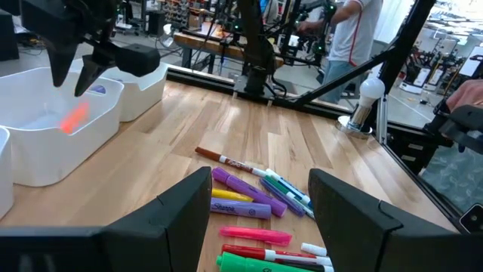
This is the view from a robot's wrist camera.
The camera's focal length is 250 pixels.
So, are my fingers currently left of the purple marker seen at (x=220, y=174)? No
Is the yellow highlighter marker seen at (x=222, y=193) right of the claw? No
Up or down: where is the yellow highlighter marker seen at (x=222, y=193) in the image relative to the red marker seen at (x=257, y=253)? Up
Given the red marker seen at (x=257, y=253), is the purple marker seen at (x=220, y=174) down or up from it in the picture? Up
